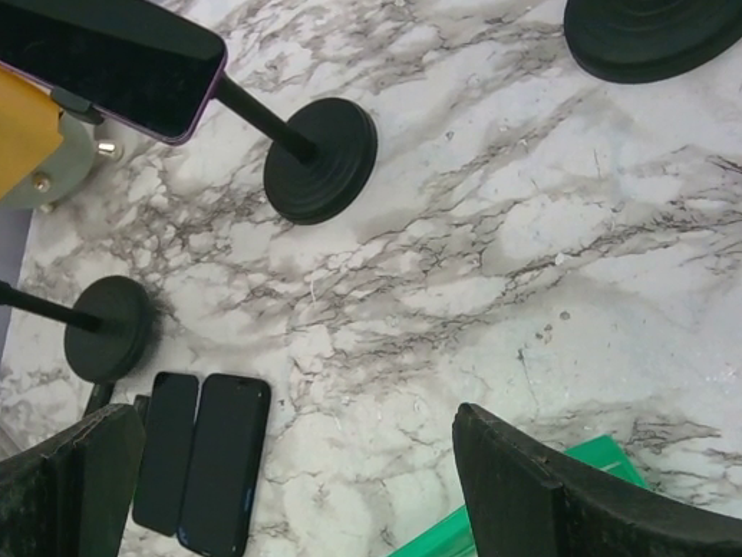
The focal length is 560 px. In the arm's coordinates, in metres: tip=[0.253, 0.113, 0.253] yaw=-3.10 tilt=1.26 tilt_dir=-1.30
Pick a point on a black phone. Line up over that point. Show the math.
Black phone: at (172, 402)
Going straight down, the gripper lands at: (545, 474)
Error right in the image ~ -0.322 m
Error up in the image ~ 0.086 m
Image right, in the arm's axes = (cos(yaw), sin(yaw)) = (cos(-3.10), sin(-3.10)) = (-0.999, -0.042)
Image up, in the arm's axes = (-sin(yaw), cos(yaw)) = (0.042, -0.999)
Move = error right * image right + error up * image up = -0.322 * (-0.999, -0.042) + 0.086 * (0.042, -0.999) = (0.325, -0.072) m
Goal = tip + move = (0.253, 0.113) + (0.325, -0.072) = (0.578, 0.041) m
Length of the move = sqrt(0.325**2 + (-0.072)**2) = 0.333 m
Lined up before the move (within 0.02 m)? 0.333 >= 0.02, so no
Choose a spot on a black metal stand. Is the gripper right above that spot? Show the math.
Black metal stand: at (322, 152)
Going straight down, the gripper lands at: (545, 474)
Error right in the image ~ -0.136 m
Error up in the image ~ 0.271 m
Image right, in the arm's axes = (cos(yaw), sin(yaw)) = (cos(-3.10), sin(-3.10)) = (-0.999, -0.042)
Image up, in the arm's axes = (-sin(yaw), cos(yaw)) = (0.042, -0.999)
Move = error right * image right + error up * image up = -0.136 * (-0.999, -0.042) + 0.271 * (0.042, -0.999) = (0.147, -0.265) m
Goal = tip + move = (0.253, 0.113) + (0.147, -0.265) = (0.400, -0.152) m
Length of the move = sqrt(0.147**2 + (-0.265)**2) = 0.303 m
Lined up (within 0.02 m)? 0.303 >= 0.02, so no
